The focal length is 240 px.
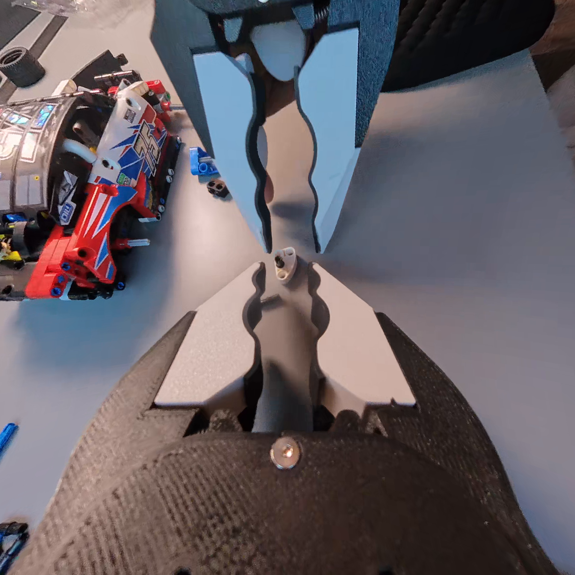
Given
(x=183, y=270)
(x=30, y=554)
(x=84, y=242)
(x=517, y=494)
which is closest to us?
(x=30, y=554)

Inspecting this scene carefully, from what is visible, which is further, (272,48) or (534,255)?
(534,255)

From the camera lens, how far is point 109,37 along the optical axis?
33.2 cm

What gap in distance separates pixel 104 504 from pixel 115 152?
212 mm

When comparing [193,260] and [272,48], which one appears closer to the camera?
[272,48]

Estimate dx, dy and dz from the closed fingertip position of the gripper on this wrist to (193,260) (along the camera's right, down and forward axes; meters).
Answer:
(-0.072, -0.006, 0.032)

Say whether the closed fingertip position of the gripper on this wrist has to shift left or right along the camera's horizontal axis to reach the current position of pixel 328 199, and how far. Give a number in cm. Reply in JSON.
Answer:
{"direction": "right", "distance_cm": 2.2}

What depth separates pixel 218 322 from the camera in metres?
0.089

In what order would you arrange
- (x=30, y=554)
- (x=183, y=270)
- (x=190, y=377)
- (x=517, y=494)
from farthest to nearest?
(x=183, y=270) → (x=517, y=494) → (x=190, y=377) → (x=30, y=554)

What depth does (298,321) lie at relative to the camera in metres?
0.157

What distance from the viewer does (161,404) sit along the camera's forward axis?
0.063m

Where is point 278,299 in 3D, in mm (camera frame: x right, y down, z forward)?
(-6, 8, 164)

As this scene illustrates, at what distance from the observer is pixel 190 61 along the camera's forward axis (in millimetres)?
106

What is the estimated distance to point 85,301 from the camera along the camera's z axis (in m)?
0.185

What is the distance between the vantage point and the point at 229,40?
100 mm

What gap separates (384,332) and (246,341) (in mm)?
48

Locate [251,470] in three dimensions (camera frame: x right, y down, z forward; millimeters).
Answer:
(-7, 36, 47)

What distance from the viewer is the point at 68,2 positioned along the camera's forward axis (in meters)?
0.358

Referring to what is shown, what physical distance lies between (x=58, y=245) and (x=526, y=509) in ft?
0.918

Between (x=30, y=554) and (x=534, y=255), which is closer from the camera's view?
(x=30, y=554)

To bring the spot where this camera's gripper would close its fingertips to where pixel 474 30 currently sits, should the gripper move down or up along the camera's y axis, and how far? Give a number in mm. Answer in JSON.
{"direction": "up", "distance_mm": 199}

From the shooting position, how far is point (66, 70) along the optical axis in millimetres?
316

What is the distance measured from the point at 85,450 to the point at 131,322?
0.452ft

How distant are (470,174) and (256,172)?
16.0 cm

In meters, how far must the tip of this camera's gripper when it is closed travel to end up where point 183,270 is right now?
0.084

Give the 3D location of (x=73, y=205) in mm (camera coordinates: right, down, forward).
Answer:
(-132, -50, 148)

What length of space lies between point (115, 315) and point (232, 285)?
12.3cm
